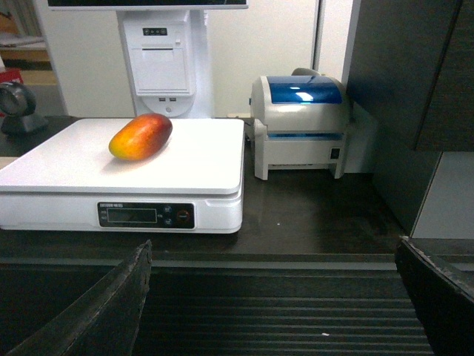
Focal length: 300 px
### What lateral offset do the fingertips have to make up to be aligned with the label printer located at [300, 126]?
8.6cm to the right.

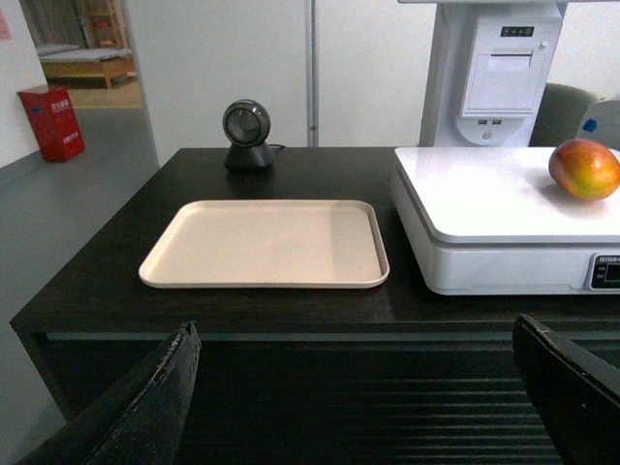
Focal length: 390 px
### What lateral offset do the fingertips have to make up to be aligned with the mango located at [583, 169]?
27.9cm to the right.

